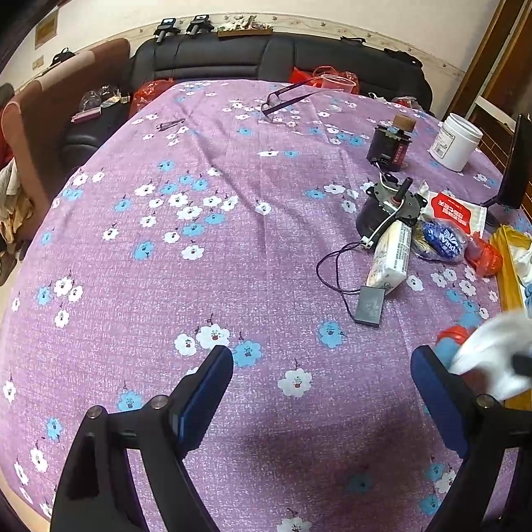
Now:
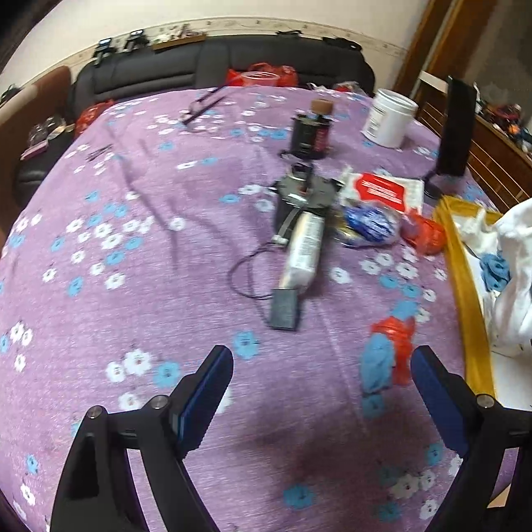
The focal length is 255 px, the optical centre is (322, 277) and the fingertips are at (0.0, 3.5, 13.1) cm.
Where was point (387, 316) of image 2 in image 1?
[453, 325]
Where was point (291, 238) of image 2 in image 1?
[379, 242]
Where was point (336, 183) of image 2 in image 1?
[421, 198]
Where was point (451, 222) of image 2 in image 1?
[507, 250]
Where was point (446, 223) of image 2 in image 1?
[502, 250]
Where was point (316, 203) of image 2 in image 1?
[406, 214]
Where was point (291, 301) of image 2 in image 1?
[378, 299]
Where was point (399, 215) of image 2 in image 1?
[466, 237]
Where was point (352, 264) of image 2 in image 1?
[424, 275]
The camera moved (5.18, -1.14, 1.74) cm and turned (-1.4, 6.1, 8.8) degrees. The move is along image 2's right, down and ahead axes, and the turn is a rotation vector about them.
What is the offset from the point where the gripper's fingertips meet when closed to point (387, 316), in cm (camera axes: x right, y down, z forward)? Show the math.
Same point in image 1: (453, 325)
Lens distortion: too large to triangulate
Depth by eye ≈ 23.7 cm
Right of the camera ≈ 6.2 cm
Down from the camera ≈ 3.7 cm
Offset = (right, down, depth) − fingertips = (6.2, 3.7, 23.7) − (0.0, 3.5, 13.1) = (6.2, 0.2, 10.6) cm
Between the fingers? no
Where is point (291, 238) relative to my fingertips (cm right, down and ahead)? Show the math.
Same point in image 1: (379, 242)
Lens distortion: small
With the camera's turn undone = (379, 242) rotated by (1.4, -6.1, -8.8) degrees = (345, 230)
Parallax in x = 345 − 291 = 54 px
Pixels from centre = 345 − 322 = 23 px
Depth = (focal length × move right − pixels from centre × move ahead) ÷ parallax = (255 × 5.18 − 23 × 1.74) ÷ 54 = (1320.9 − 40.02) ÷ 54 = 1280.88 ÷ 54 = 23.7 cm
Right of the camera = (x − centre x) × depth ÷ focal length = (291 − 322) × 23.7 ÷ 255 = -2.9 cm
Down from the camera = (y − centre y) × depth ÷ focal length = (238 − 277) × 23.7 ÷ 255 = -3.6 cm
Offset = (right, down, depth) − fingertips = (-2.9, -3.6, 23.7) − (0.0, 3.5, 13.1) = (-2.9, -7.1, 10.6) cm
Between the fingers? no
